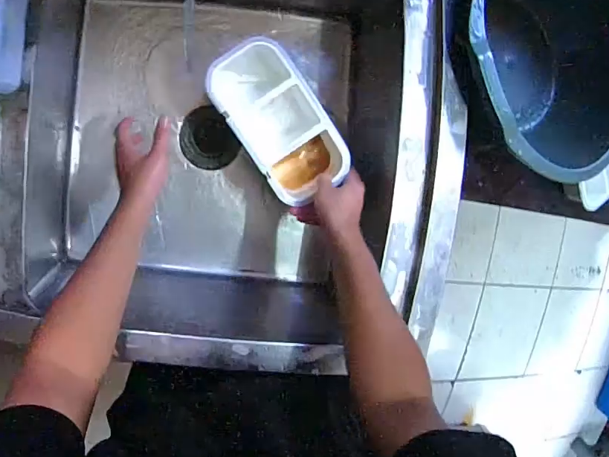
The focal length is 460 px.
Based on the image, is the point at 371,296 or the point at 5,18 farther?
the point at 371,296

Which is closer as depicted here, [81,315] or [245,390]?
[81,315]

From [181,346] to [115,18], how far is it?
0.546 m

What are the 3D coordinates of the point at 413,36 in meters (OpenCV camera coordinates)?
(0.168, -0.255, 0.588)

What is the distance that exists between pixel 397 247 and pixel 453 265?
0.931m

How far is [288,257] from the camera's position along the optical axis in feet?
2.703

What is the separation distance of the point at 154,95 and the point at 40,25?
0.776 ft

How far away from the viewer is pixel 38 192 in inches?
26.34

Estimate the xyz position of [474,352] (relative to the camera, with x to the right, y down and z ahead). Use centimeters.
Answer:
(65.0, 43.5, 155.3)

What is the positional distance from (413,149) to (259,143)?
0.716 ft

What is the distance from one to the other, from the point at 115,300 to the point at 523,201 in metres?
0.700

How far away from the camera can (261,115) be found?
653mm

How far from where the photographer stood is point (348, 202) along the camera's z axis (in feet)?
2.013

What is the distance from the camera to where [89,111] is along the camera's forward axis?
68.8 cm

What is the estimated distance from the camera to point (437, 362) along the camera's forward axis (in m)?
1.540

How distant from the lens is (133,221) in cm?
50.9

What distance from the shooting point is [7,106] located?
469 mm

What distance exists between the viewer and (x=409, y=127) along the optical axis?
0.606 meters

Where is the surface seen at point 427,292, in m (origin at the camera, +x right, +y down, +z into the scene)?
(0.179, 0.088, 0.629)

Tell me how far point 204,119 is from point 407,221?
0.386 metres
